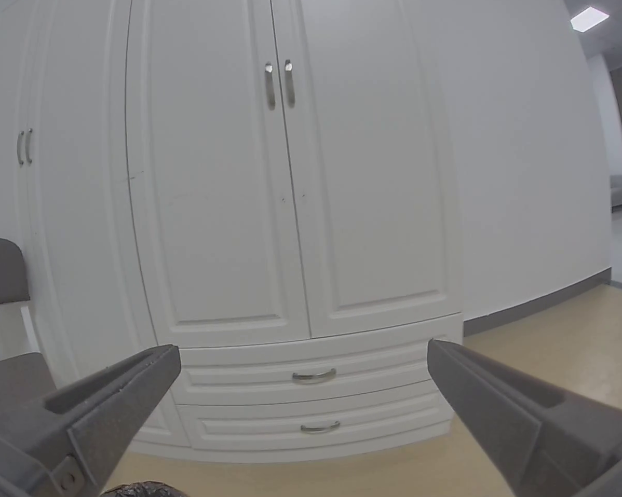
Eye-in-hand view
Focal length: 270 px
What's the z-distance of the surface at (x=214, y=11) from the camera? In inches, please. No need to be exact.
That's 19 inches.
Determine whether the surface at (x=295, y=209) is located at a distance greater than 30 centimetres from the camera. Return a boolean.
true
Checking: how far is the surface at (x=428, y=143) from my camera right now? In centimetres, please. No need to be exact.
Somewhere near 57 centimetres.
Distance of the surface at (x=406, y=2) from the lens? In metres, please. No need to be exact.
Approximately 0.50 metres.
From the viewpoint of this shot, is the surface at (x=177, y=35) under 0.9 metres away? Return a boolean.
true
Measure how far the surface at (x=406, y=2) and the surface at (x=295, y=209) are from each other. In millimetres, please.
Roughly 613 millimetres in a straight line.
